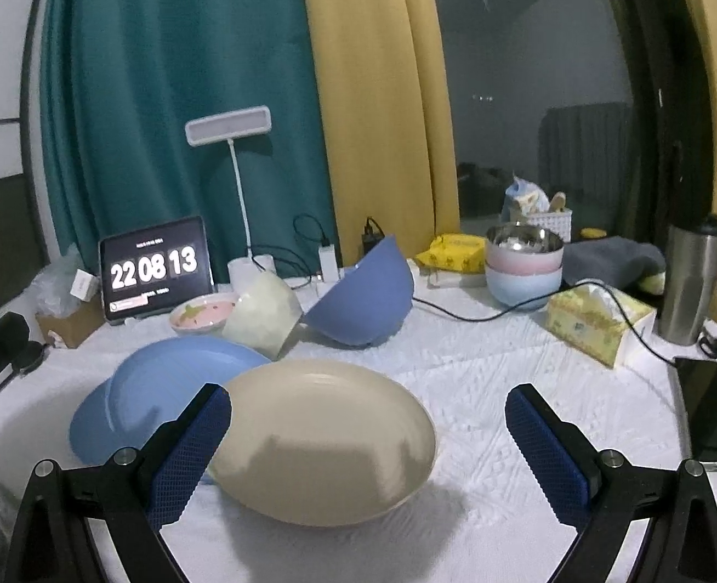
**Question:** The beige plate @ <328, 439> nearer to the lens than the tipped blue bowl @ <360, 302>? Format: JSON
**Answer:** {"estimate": true}

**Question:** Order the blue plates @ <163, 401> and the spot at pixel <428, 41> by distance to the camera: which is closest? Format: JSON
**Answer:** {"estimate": "blue plates @ <163, 401>"}

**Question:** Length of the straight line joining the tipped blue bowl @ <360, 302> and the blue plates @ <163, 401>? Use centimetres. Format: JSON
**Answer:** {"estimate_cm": 22.6}

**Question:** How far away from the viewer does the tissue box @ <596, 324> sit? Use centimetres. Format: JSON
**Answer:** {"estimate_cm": 29.4}

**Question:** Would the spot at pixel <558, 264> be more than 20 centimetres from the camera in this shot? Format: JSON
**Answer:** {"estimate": true}

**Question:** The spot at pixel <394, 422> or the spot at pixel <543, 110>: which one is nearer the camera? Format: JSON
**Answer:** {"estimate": "spot at pixel <394, 422>"}

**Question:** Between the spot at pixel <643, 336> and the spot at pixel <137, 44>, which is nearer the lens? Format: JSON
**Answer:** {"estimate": "spot at pixel <643, 336>"}

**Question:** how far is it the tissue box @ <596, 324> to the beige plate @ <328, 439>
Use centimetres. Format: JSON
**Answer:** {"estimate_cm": 29.5}

